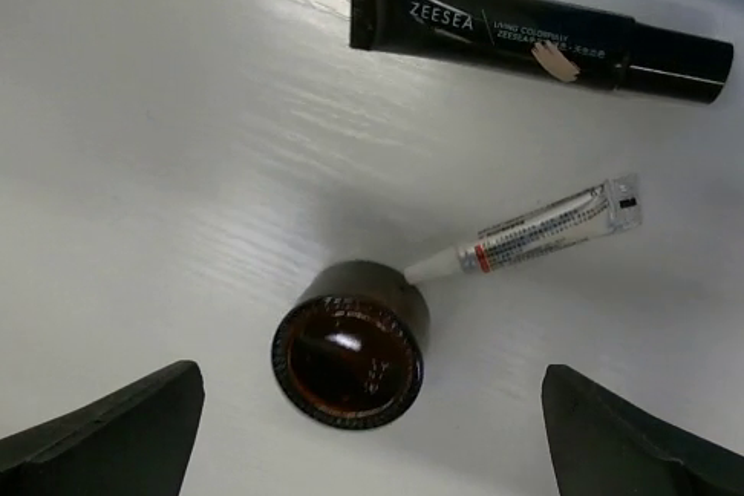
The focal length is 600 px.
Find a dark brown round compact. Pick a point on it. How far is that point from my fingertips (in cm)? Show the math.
Where the fingertips would meet: at (369, 376), depth ≈ 14.9 cm
Dark brown round compact: at (346, 360), depth ≈ 17.4 cm
Forward = object depth - fingertip depth = 17.4 - 14.9 = 2.5 cm
Right of the fingertips ≈ -0.8 cm
Down from the fingertips ≈ -0.1 cm
Straight-line distance = √(forward² + right² + down²) = √(2.5² + (-0.8)² + (-0.1)²) = 2.6 cm
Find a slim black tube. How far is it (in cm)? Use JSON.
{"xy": [412, 11], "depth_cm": 15.1}
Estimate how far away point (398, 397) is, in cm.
17.6
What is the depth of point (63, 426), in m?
0.10
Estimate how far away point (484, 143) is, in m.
0.17
